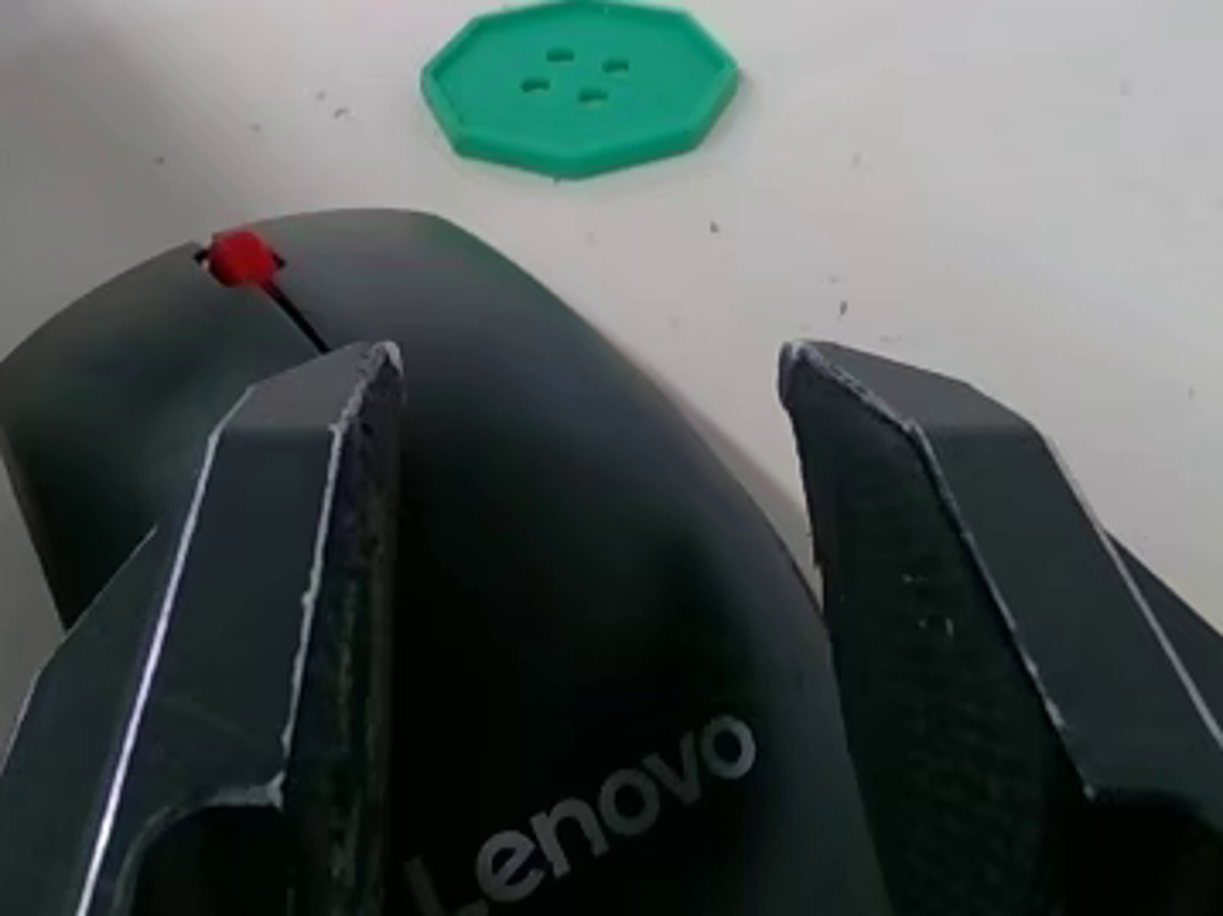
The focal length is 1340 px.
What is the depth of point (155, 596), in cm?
6.6
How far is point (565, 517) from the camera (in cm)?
10.5
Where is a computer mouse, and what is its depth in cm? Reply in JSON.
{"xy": [637, 910], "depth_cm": 8.8}
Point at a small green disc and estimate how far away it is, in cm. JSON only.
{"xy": [582, 83], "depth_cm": 19.1}
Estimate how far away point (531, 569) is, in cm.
10.1
